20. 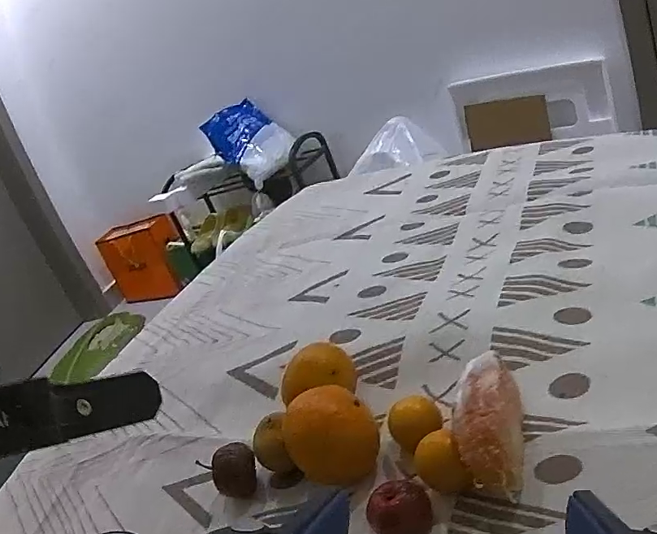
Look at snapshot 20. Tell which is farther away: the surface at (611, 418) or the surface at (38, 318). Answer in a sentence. Of the surface at (611, 418) and the surface at (38, 318), the one farther from the camera is the surface at (38, 318).
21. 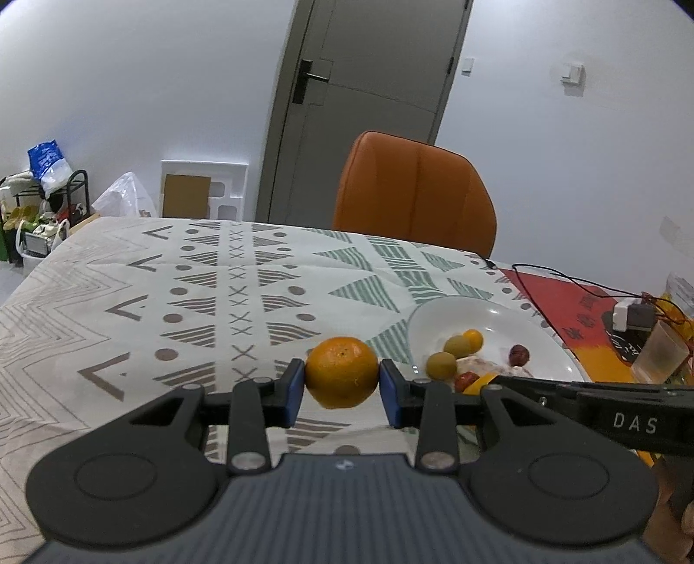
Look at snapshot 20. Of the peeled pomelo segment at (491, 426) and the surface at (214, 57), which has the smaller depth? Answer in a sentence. Between the surface at (214, 57) and the peeled pomelo segment at (491, 426), the nearer to the camera turns out to be the peeled pomelo segment at (491, 426).
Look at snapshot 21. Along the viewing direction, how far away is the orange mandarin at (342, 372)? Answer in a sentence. From where the picture was taken, the orange mandarin at (342, 372) is about 13.2 centimeters away.
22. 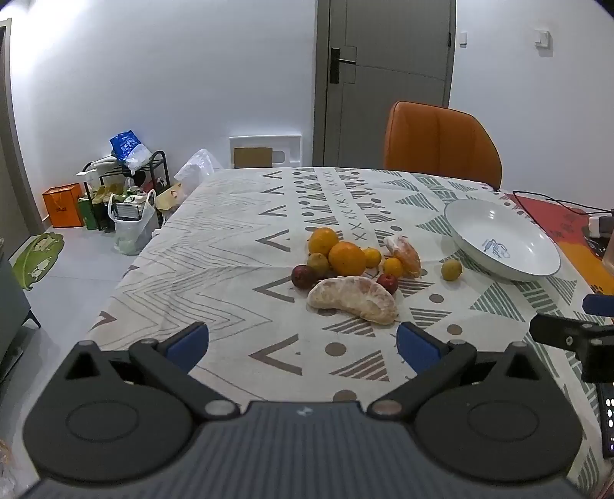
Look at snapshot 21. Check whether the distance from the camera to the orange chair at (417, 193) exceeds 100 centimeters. no
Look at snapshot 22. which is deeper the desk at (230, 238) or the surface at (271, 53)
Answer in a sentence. Between the desk at (230, 238) and the surface at (271, 53), the one lying at greater depth is the surface at (271, 53).
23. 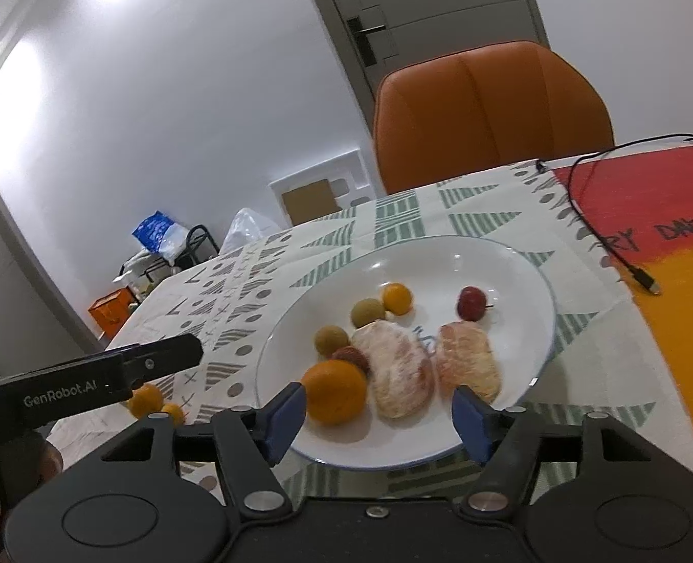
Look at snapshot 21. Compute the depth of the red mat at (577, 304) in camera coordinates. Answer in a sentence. Looking through the camera, the red mat at (577, 304) is about 53.6 centimeters away.
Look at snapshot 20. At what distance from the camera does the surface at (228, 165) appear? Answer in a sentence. Relative to the camera, the surface at (228, 165) sits at a depth of 204.0 centimeters.
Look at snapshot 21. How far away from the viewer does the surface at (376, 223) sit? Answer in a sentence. The distance between the lens and the surface at (376, 223) is 72.0 centimeters.
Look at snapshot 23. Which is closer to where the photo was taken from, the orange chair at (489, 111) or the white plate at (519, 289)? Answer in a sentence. Of the orange chair at (489, 111) and the white plate at (519, 289), the camera is closer to the white plate.
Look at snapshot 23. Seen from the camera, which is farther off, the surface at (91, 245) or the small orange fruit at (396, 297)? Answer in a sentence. Between the surface at (91, 245) and the small orange fruit at (396, 297), the greater distance from the camera belongs to the surface at (91, 245).
